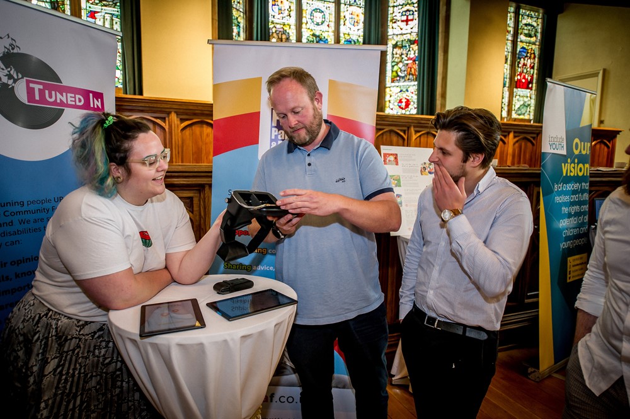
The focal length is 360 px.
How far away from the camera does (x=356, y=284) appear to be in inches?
57.1

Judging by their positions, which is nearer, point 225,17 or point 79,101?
point 79,101

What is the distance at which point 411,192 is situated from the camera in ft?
8.89

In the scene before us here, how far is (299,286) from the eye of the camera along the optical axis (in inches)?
57.0

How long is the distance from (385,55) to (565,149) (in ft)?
14.9

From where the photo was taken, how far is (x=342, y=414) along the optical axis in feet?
6.31

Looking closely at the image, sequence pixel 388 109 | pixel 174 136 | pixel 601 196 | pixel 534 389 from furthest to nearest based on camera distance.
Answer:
pixel 388 109
pixel 174 136
pixel 601 196
pixel 534 389

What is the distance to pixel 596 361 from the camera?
1.14 m

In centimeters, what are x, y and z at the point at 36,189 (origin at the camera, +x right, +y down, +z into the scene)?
(-136, -10, 174)

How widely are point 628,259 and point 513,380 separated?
5.77ft

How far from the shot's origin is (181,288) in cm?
133

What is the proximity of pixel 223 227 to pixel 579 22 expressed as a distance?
8702mm

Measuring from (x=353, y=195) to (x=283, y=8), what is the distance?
5569 mm

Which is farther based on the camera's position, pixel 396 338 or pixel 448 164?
pixel 396 338

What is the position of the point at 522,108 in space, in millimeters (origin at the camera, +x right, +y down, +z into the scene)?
(4185, -2045, 7195)

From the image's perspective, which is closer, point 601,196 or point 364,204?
point 364,204

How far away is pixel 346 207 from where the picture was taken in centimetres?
128

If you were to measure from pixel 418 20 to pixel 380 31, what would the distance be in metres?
0.67

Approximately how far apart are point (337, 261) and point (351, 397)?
936 millimetres

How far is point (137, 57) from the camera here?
4.86 meters

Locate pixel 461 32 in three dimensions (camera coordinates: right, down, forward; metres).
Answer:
(2.32, -2.80, 5.64)

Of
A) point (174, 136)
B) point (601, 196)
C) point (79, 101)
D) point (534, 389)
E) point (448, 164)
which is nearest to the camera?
point (448, 164)

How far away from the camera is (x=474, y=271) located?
1.09m
